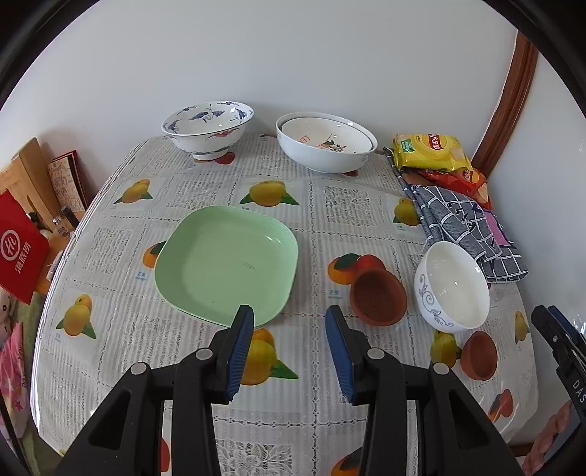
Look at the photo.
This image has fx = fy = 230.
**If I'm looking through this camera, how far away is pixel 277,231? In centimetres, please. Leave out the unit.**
27.0

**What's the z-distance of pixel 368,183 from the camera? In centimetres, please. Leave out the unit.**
39.9

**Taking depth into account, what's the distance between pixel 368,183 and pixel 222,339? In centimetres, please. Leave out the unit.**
39.9

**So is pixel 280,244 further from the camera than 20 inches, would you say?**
nope

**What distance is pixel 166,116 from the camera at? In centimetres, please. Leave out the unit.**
41.9

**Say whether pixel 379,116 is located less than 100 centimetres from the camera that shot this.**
yep

